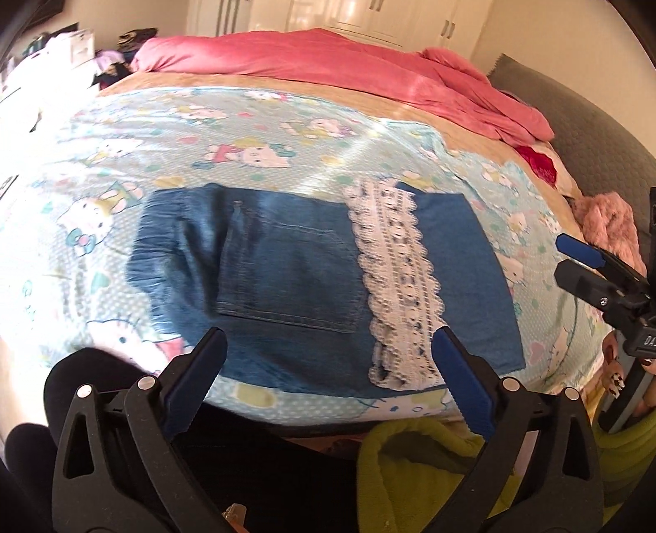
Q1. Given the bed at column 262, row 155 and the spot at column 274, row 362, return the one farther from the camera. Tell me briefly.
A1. I think the bed at column 262, row 155.

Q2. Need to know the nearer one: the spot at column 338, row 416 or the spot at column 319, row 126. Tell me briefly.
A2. Closer: the spot at column 338, row 416

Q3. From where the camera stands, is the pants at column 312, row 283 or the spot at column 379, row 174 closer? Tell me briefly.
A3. It looks like the pants at column 312, row 283 is nearer.

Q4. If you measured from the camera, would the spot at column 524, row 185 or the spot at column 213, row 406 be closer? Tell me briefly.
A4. The nearer one is the spot at column 213, row 406.

